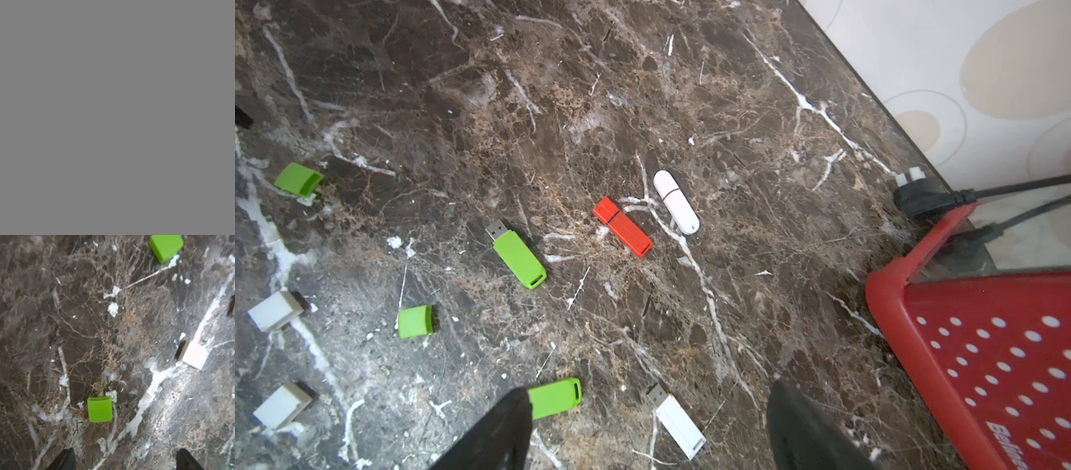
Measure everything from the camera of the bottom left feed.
how wide would u say the loose green cap at (99, 409) is
[mm] No need to be exact. Tell me briefly.
Roughly 18 mm.

Guess how far the loose green cap at (99, 409) is from the lens. [mm] No need to be exact. Tell me briefly.
Looks like 121 mm.

